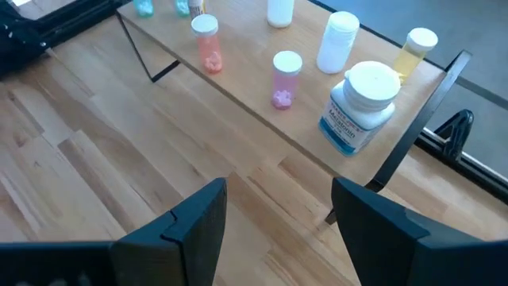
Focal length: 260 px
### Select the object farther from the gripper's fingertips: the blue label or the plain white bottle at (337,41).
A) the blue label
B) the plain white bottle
B

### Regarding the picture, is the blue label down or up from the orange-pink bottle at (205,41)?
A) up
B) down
B

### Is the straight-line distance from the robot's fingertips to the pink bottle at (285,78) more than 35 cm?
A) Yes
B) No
B

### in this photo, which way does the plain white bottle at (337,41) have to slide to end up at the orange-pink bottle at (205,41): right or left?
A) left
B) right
A

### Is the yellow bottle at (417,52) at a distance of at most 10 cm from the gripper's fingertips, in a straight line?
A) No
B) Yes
A

